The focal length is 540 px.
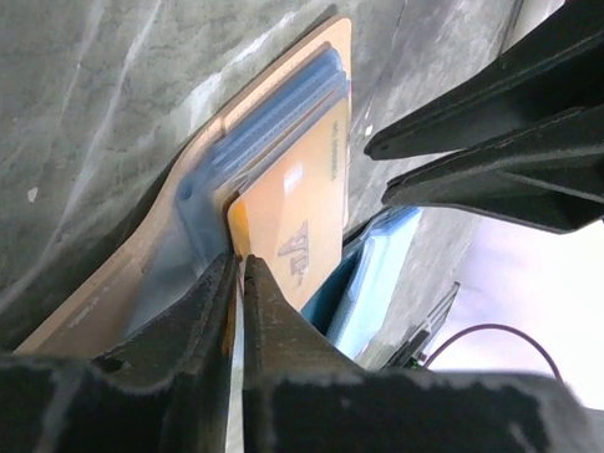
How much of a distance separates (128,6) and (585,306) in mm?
850

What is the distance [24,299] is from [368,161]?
0.582ft

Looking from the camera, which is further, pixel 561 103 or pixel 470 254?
pixel 470 254

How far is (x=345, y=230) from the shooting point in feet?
0.888

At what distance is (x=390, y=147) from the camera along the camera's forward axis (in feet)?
0.625

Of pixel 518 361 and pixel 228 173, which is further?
pixel 518 361

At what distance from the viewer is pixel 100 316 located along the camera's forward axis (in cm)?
12.2

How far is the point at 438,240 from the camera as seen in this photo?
0.533 meters

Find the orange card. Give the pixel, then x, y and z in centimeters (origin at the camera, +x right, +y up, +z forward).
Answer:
(299, 207), at (-0.1, 0.6, 16.8)

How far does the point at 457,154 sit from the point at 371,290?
0.148 metres

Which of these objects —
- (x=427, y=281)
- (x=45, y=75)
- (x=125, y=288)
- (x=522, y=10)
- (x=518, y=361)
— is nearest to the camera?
(x=45, y=75)

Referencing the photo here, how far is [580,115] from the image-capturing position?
0.536 feet

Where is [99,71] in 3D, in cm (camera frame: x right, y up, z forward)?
(-3.9, 2.9, 9.8)

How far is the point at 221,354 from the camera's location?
108 mm

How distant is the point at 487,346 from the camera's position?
0.888 meters

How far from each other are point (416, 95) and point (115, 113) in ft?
0.648

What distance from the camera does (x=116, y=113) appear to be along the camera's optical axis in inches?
4.20

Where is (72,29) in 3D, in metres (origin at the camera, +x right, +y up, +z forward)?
(-0.040, 0.034, 0.089)
